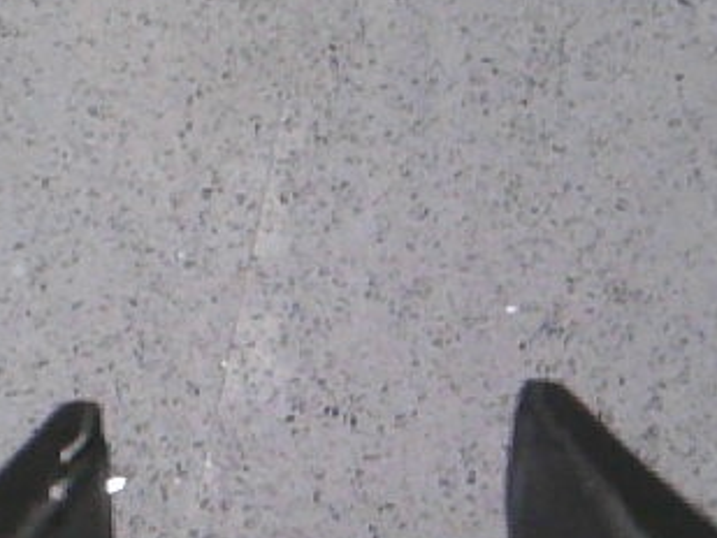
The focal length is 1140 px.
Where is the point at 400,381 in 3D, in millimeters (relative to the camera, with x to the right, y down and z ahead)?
(11, 29, 297)

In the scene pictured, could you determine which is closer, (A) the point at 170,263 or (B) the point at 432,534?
(B) the point at 432,534

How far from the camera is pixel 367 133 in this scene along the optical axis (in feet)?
1.108

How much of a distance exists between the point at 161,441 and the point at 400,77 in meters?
0.135

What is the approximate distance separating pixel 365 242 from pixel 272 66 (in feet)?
0.228

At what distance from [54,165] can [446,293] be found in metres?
0.118

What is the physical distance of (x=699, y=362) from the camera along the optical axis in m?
0.305

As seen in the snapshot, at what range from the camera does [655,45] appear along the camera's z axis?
362 mm

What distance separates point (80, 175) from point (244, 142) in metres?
0.049

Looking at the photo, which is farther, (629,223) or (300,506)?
(629,223)

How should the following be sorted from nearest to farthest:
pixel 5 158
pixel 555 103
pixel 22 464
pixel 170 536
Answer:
pixel 22 464
pixel 170 536
pixel 5 158
pixel 555 103

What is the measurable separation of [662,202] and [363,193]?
8.5cm

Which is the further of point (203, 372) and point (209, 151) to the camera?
point (209, 151)

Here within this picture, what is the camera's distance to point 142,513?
27.6 cm

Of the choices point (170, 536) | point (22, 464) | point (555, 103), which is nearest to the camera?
point (22, 464)

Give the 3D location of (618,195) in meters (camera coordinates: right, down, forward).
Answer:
(0.074, -0.021, 0.331)

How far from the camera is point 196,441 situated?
0.938 ft

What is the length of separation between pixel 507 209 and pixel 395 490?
0.089 metres

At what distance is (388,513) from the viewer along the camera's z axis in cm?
27.9

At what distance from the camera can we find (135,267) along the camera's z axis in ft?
1.018

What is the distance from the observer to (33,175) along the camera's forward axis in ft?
1.062

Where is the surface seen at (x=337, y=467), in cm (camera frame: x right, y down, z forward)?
(-0.5, 4.8, 28.5)

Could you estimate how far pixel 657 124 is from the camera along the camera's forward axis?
34.5 centimetres
